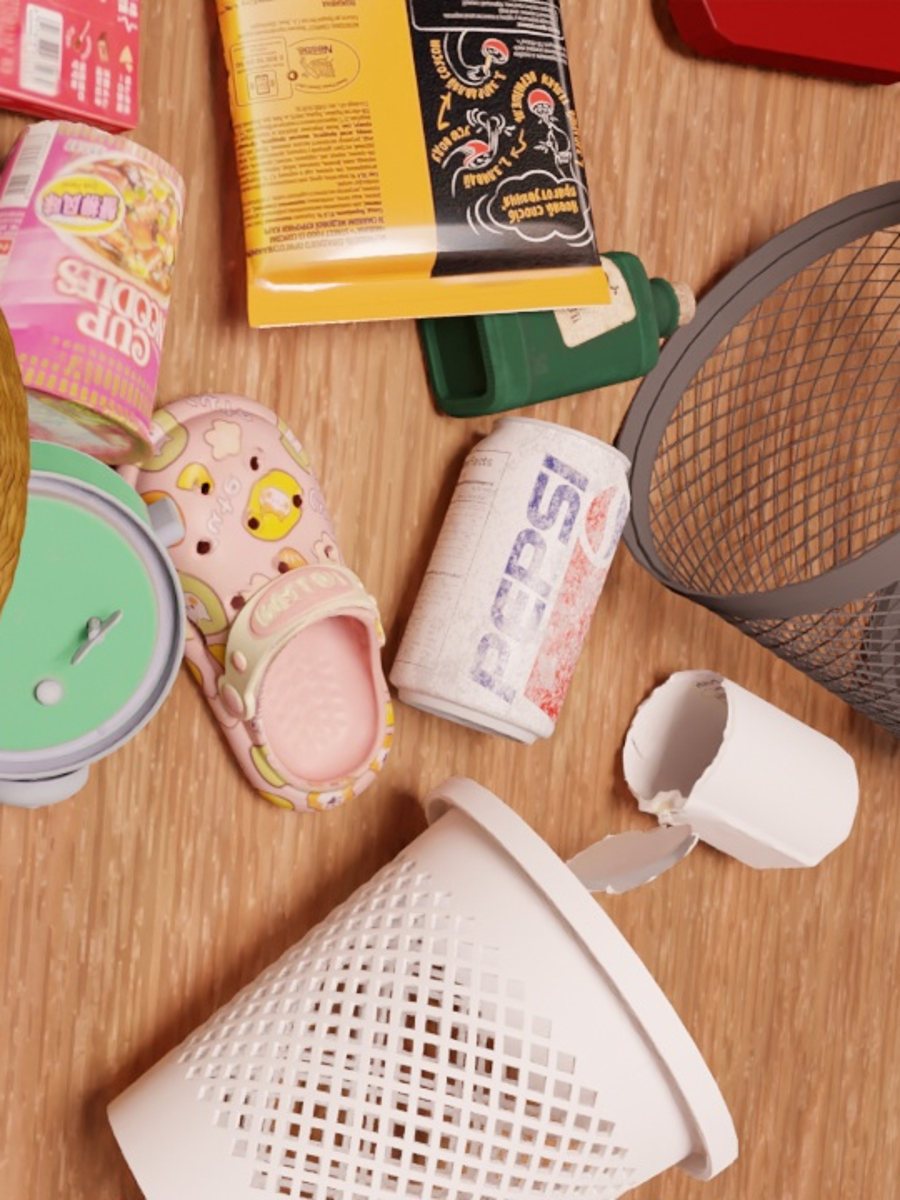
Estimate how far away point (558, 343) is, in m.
0.681
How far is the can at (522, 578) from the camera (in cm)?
70.0
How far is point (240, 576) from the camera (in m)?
0.610
